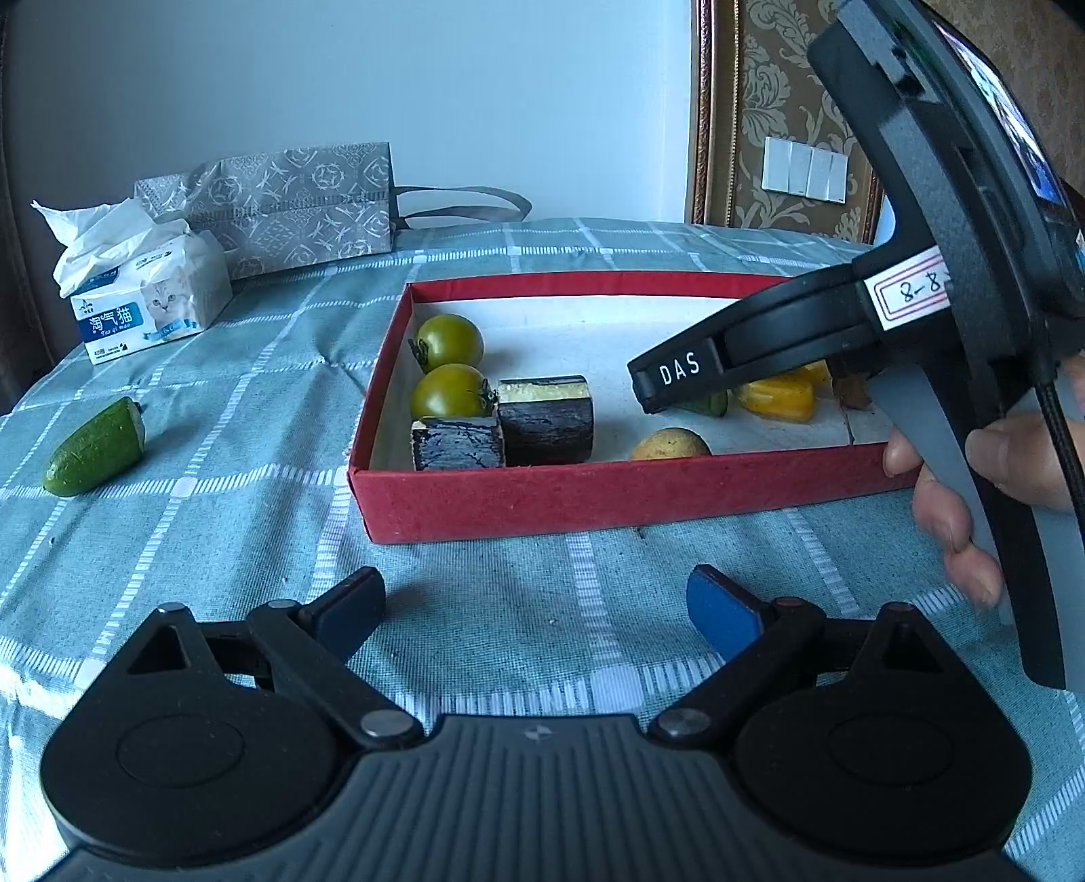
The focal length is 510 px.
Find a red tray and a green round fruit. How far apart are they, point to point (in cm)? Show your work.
Red tray: at (405, 507), depth ≈ 16.1 cm
Green round fruit: at (442, 341), depth ≈ 24.3 cm
Offset in the image plane ≈ 7.2 cm
Depth offset = 24.3 − 16.1 = 8.2 cm
Distance = √(offset in the image plane² + depth offset²) = √(7.2² + 8.2²) = 10.9 cm
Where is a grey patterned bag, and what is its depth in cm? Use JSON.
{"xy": [303, 206], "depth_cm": 42.5}
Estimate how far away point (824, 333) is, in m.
0.107
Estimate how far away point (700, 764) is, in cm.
5.1
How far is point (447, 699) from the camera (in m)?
0.127
